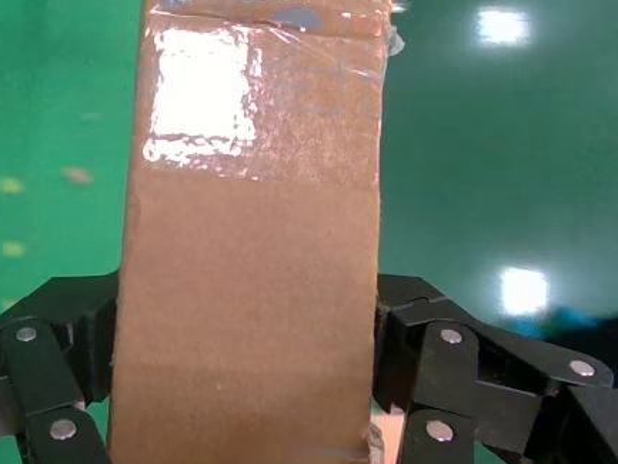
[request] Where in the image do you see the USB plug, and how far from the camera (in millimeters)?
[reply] not found
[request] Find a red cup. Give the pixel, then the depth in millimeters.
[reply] not found
[request] taped box visible?
[reply] yes
